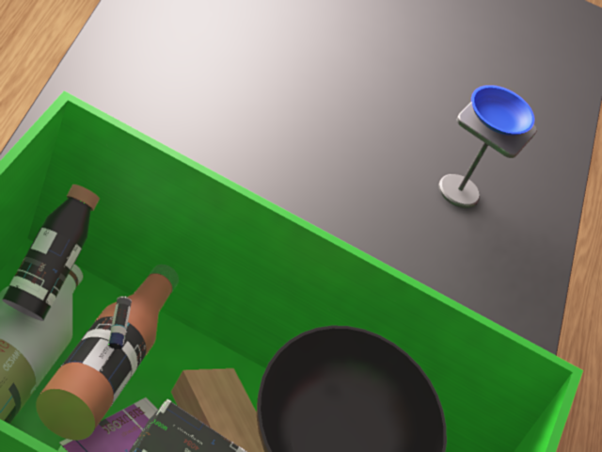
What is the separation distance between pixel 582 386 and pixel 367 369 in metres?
1.764

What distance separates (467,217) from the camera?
1952mm

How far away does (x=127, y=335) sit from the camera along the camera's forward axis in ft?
4.730

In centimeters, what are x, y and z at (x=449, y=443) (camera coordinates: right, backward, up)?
(16.1, -163.0, -23.7)

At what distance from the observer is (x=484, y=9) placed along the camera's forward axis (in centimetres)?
228.7

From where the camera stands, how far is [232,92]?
1.968 meters

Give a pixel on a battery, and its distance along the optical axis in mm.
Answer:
[119,323], 1420 mm

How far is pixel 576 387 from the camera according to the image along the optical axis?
149.0cm

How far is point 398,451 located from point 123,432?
26.3 cm

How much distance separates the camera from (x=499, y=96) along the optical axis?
190.6 centimetres

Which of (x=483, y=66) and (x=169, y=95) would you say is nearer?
(x=169, y=95)

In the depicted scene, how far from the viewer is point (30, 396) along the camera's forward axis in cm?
153.9

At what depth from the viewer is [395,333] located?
1561mm

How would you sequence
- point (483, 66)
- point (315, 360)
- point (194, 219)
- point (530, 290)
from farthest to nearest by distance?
point (483, 66) → point (530, 290) → point (194, 219) → point (315, 360)

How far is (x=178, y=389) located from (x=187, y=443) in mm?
173

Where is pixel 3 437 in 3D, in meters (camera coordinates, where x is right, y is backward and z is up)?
(-0.247, -1.246, -0.175)

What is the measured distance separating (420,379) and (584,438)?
1.685m

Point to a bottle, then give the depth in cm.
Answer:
(52,255), 146.6 cm

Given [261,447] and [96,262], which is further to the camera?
[96,262]
